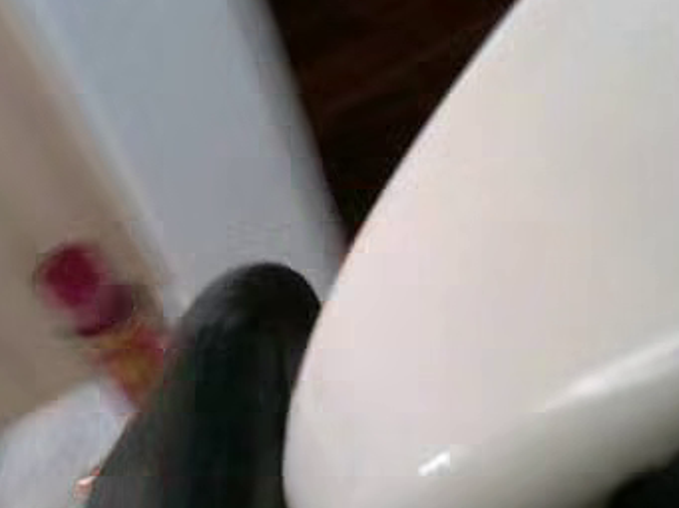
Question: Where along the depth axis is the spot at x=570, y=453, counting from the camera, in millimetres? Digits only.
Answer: 60

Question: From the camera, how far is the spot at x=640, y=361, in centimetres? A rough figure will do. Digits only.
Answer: 6

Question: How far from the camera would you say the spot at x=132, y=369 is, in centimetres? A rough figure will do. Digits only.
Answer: 99

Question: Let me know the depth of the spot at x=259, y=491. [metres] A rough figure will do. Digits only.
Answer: 0.06

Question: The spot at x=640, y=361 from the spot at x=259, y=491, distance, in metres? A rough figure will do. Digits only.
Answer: 0.03

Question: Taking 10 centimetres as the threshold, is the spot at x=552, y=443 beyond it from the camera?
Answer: no

